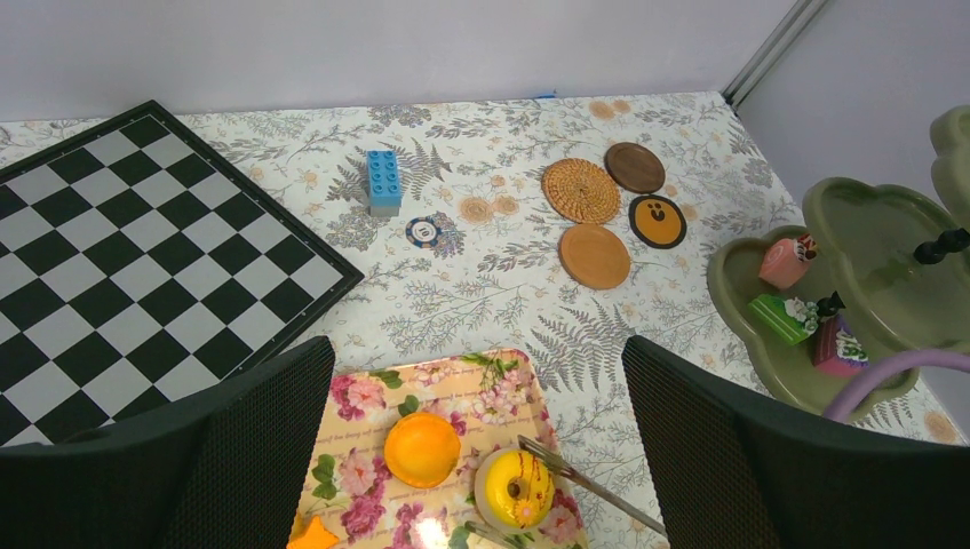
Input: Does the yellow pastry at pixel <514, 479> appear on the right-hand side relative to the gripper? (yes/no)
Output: Yes
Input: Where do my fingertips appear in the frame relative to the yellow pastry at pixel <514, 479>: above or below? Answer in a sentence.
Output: The fingertips appear above the yellow pastry at pixel <514, 479> in the frame.
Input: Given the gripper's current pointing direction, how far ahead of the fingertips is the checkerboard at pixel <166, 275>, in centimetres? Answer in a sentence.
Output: Only counting the approach direction, the checkerboard at pixel <166, 275> is forward of the fingertip plane by 20.8 centimetres.
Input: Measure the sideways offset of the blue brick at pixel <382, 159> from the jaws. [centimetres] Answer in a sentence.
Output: The lateral offset of the blue brick at pixel <382, 159> from the gripper fingertips is 11.4 centimetres left.
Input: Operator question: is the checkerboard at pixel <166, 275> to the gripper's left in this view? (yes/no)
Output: Yes
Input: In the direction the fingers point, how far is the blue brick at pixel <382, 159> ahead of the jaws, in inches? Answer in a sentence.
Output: Depth-wise, along the approach, the blue brick at pixel <382, 159> lies in front of the fingers by 14.6 inches.
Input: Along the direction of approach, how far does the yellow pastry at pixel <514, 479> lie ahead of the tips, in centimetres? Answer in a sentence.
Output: The forward offset of the yellow pastry at pixel <514, 479> from the gripper's fingertips along the approach axis is 5.7 centimetres.
